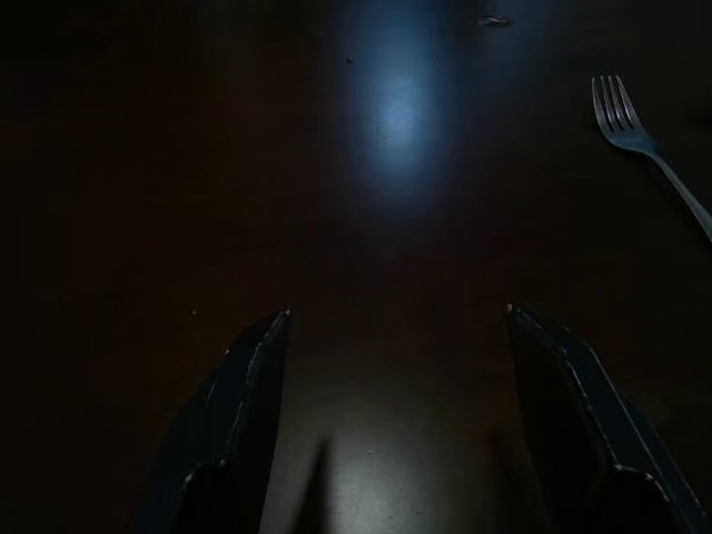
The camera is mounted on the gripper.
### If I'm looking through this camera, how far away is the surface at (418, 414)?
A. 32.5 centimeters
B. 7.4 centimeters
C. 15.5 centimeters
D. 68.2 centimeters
C

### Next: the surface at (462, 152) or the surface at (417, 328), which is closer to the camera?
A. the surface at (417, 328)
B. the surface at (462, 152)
A

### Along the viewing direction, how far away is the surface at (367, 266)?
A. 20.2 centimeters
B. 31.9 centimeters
A

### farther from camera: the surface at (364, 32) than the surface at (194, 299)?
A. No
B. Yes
B

